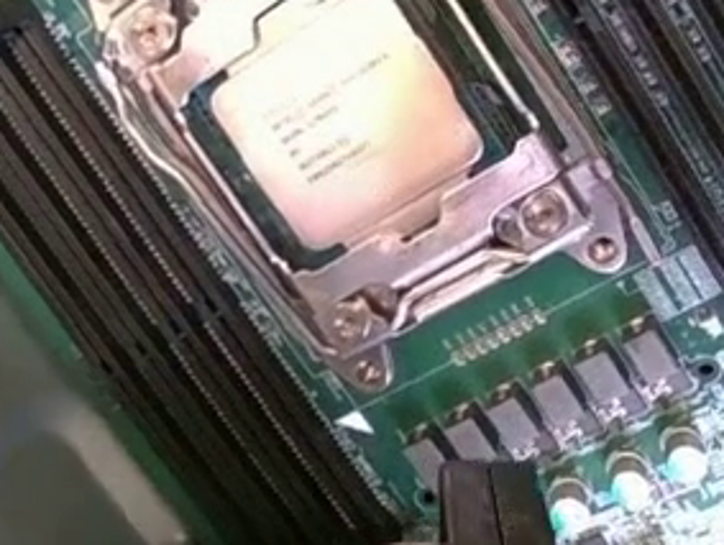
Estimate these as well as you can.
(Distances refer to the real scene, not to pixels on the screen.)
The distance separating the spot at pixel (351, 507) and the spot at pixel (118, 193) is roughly 3 inches.
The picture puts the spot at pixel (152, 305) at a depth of 9 inches.
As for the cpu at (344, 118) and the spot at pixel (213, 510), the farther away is the spot at pixel (213, 510).
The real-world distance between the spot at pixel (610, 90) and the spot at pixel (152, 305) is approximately 4 inches.
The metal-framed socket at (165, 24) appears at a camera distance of 8 inches.
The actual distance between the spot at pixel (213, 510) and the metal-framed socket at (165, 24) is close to 4 inches.
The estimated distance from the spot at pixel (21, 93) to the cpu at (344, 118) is 3 inches.
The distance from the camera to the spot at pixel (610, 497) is 8 inches.
